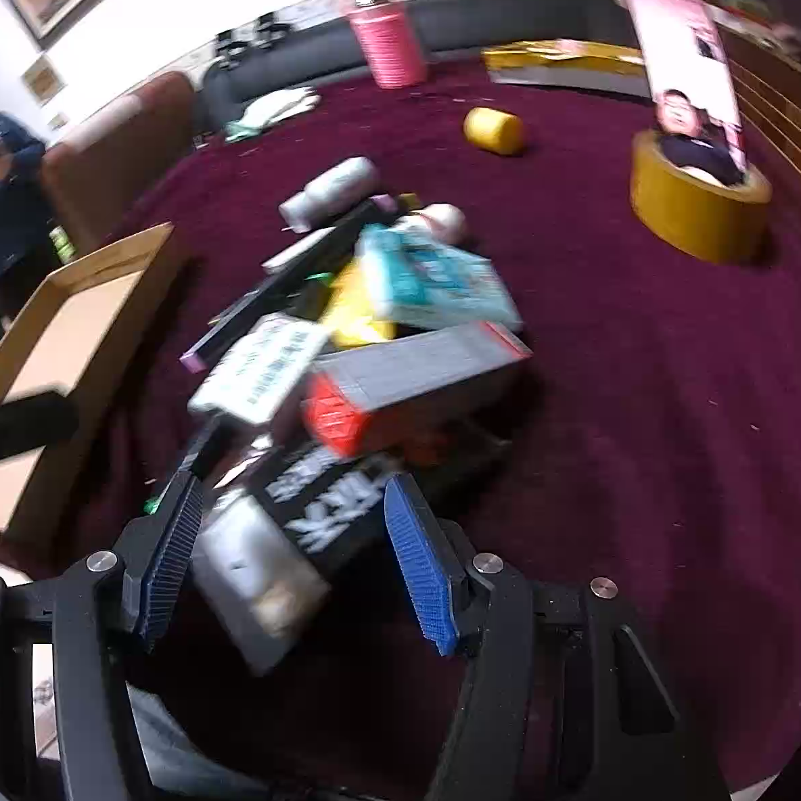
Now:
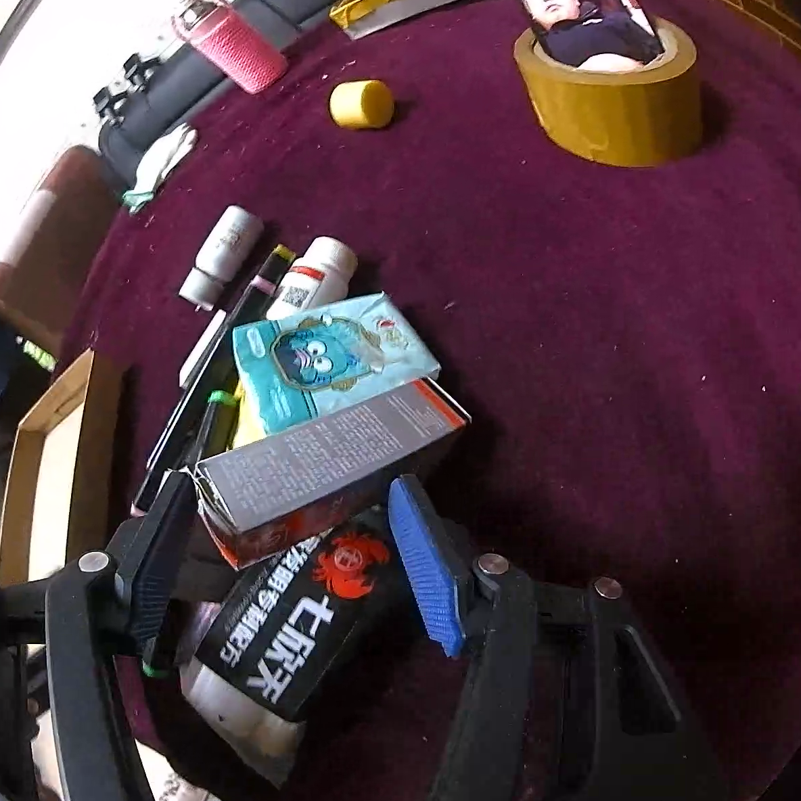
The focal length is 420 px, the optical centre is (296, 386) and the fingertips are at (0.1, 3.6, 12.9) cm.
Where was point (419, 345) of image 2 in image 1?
[506, 300]
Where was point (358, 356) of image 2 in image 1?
[464, 285]
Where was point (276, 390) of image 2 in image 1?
[403, 274]
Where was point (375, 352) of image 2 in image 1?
[476, 289]
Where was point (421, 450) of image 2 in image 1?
[493, 371]
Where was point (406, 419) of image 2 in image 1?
[483, 349]
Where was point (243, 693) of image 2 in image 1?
[281, 534]
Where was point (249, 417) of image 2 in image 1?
[361, 293]
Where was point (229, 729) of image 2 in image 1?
[238, 582]
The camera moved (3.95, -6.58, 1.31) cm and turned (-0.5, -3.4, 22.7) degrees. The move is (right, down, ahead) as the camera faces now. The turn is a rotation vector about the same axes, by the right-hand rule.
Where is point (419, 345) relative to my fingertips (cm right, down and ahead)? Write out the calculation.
In image 1: (506, 300)
Lens distortion: too large to triangulate
Depth by eye ≈ 16.6 cm
Right of the camera ≈ 5.0 cm
Down from the camera ≈ -1.7 cm
From the fingertips = (right, down, depth) - fingertips = (5.0, -1.7, 16.6) - (0.1, 3.6, 12.9) = (4.9, -5.3, 3.7) cm
Between the fingers? no
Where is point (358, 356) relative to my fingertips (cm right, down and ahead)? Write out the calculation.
In image 1: (464, 285)
Lens distortion: too large to triangulate
Depth by eye ≈ 16.3 cm
Right of the camera = (x - centre x) · depth / focal length = (358 - 296) · 16.3 / 420 = 2.4 cm
Down from the camera = (y - centre y) · depth / focal length = (356 - 386) · 16.3 / 420 = -1.2 cm
From the fingertips = (right, down, depth) - fingertips = (2.4, -1.2, 16.3) - (0.1, 3.6, 12.9) = (2.3, -4.8, 3.4) cm
Between the fingers? no
